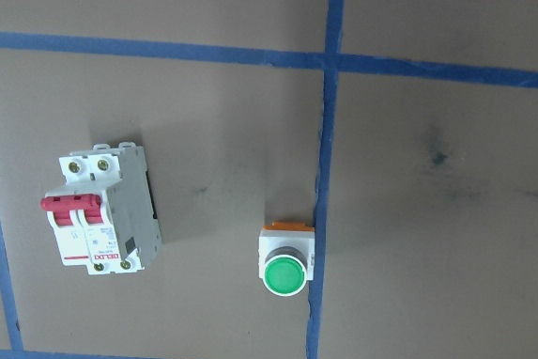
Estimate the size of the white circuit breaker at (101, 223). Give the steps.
Real size ≈ 7.7 cm
Edge pixels: (87, 150), (111, 273)
Apparent size = sqrt((111 - 87)^2 + (273 - 150)^2) = 125 px
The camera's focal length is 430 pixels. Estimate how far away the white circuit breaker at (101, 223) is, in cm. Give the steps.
Distance from the camera = focal length * real size / apparent size = 430 * 7.7 / 125 = 26.5 cm
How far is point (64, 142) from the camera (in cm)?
29.8
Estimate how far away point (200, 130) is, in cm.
29.5
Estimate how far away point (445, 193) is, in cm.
30.6
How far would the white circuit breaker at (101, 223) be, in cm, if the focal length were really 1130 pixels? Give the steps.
Distance from the camera = focal length * real size / apparent size = 1130 * 7.7 / 125 = 69.6 cm
